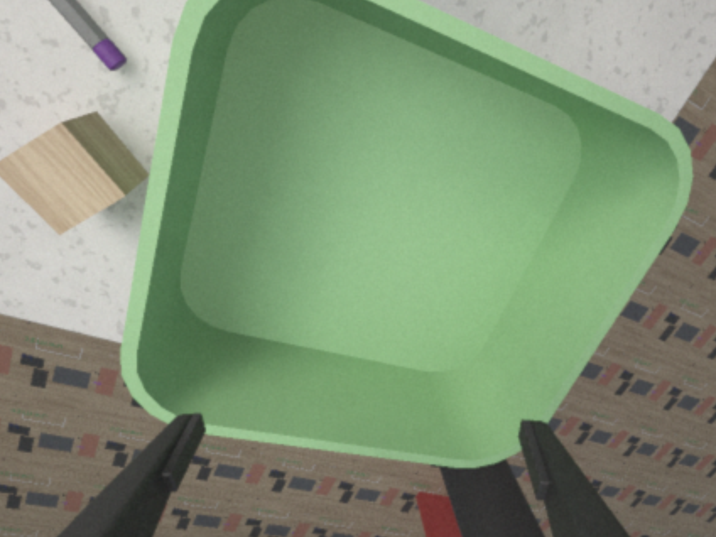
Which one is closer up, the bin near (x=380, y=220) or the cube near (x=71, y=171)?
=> The cube
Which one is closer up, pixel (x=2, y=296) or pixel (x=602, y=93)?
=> Pixel (x=602, y=93)
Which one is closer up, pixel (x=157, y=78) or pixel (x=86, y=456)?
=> Pixel (x=157, y=78)
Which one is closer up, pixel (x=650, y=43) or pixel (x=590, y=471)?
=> Pixel (x=650, y=43)
